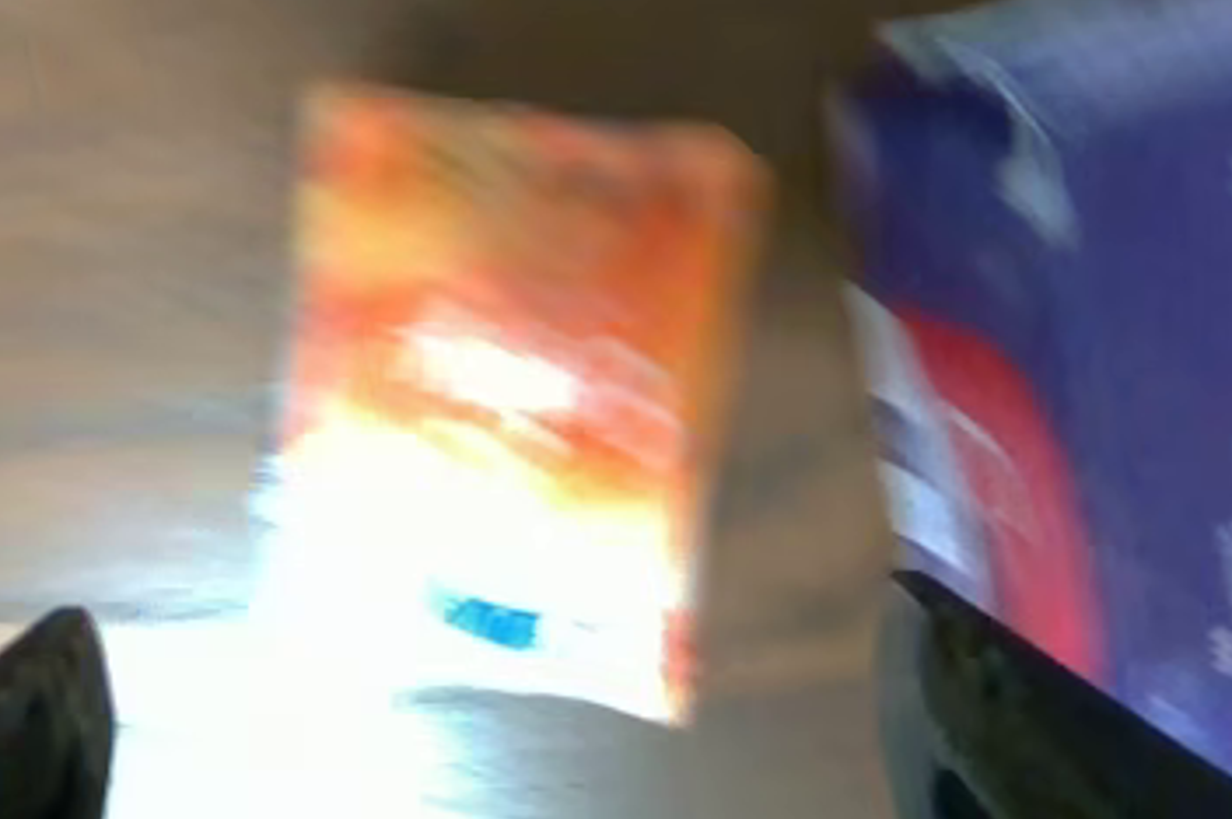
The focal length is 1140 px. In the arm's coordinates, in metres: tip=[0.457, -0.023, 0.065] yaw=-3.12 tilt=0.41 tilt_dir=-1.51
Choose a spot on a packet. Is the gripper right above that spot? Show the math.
Packet: at (523, 243)
Going straight down, the gripper lands at: (470, 553)
Gap right in the picture ≈ 0.006 m
Gap up in the picture ≈ 0.038 m
Picture right, in the arm's axes = (cos(yaw), sin(yaw)) = (cos(-3.12), sin(-3.12)) = (-1.000, -0.022)
Picture up, in the arm's axes = (-sin(yaw), cos(yaw)) = (0.022, -1.000)
Move = gap right × picture right + gap up × picture up = 0.006 × (-1.000, -0.022) + 0.038 × (0.022, -1.000) = (-0.005, -0.038) m
New position = tip + move = (0.457, -0.023) + (-0.005, -0.038) = (0.452, -0.061) m
Distance to move = √((-0.005)² + (-0.038)²) = 0.038 m
Lined up (within 0.02 m)? 0.038 ≥ 0.02, so no
